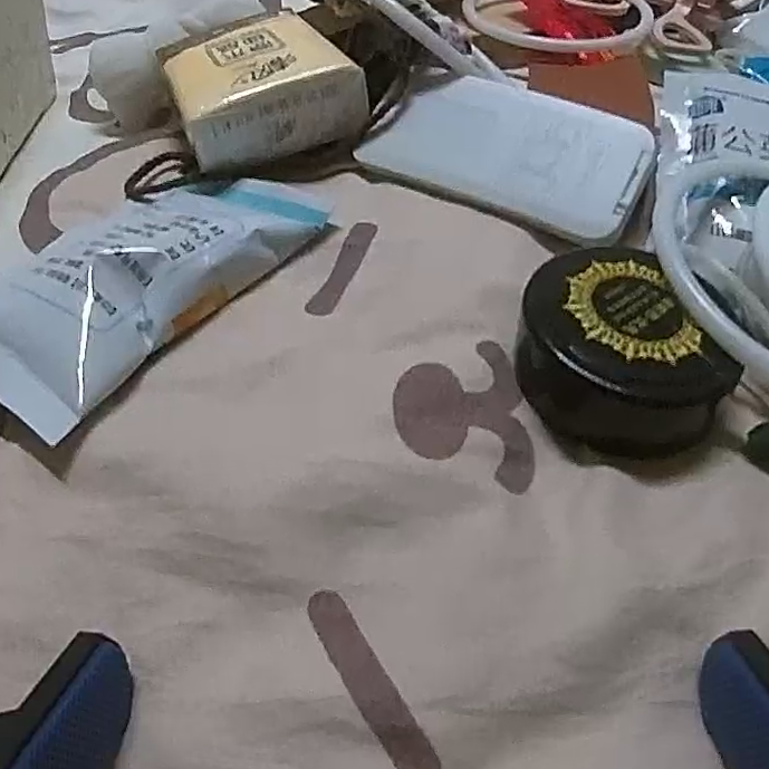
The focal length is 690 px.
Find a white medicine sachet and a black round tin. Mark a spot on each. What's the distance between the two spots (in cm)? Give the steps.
White medicine sachet: at (59, 328), depth ≈ 14.2 cm
Black round tin: at (617, 368), depth ≈ 12.5 cm
Offset across the image ≈ 12.1 cm
Depth offset = 14.2 - 12.5 = 1.7 cm
Distance = √(offset across the image² + depth offset²) = √(12.1² + 1.7²) = 12.2 cm
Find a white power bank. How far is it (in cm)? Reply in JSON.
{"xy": [586, 192], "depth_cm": 17.4}
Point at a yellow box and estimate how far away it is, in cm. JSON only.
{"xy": [258, 90], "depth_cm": 17.4}
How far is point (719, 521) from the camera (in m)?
0.125
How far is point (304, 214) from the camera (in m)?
0.170
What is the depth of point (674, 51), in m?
0.246
